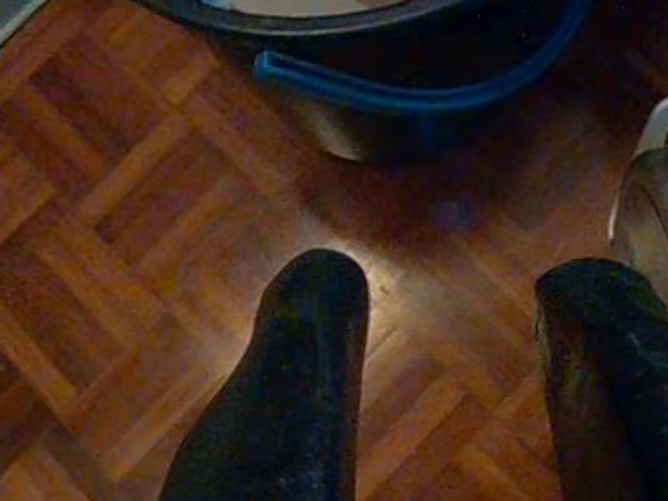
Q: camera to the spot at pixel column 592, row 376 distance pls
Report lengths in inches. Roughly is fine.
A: The estimated depth of the spot at pixel column 592, row 376 from the camera is 3in.
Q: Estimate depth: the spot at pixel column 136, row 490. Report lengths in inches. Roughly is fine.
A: The spot at pixel column 136, row 490 has a depth from the camera of 21in.
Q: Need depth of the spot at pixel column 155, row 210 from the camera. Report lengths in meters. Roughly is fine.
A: Seen from the camera, the spot at pixel column 155, row 210 lies at a depth of 0.55m.
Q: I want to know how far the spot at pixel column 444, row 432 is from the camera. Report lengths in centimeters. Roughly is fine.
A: The distance between the lens and the spot at pixel column 444, row 432 is 48cm.
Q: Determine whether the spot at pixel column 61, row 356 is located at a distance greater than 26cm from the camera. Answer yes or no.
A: Yes.
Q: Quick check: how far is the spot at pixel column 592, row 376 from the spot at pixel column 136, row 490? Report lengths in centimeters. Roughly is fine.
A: The vector from the spot at pixel column 592, row 376 to the spot at pixel column 136, row 490 has a length of 51cm.
